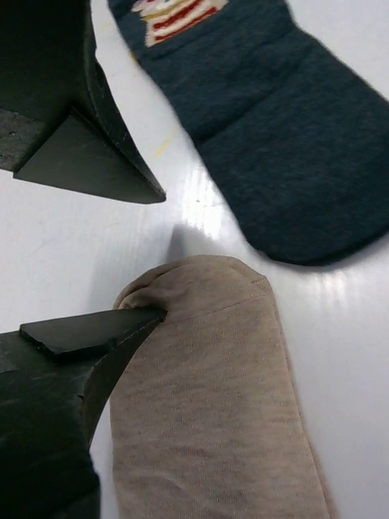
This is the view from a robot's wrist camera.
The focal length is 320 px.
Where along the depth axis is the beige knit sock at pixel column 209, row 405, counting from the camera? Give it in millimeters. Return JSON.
{"answer_mm": 122}
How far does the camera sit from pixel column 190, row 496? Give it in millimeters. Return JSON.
{"answer_mm": 116}
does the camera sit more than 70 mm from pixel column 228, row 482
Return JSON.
{"answer": true}
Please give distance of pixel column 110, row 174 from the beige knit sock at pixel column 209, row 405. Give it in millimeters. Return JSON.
{"answer_mm": 92}
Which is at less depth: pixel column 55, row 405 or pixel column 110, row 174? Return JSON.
{"answer": "pixel column 55, row 405"}
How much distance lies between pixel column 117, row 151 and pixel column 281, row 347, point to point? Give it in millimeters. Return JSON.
{"answer_mm": 88}
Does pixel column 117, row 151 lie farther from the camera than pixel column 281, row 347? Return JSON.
{"answer": false}
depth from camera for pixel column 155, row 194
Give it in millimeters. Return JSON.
{"answer_mm": 132}
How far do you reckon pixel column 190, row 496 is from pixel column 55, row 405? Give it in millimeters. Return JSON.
{"answer_mm": 94}
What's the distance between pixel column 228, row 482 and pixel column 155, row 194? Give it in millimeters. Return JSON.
{"answer_mm": 112}
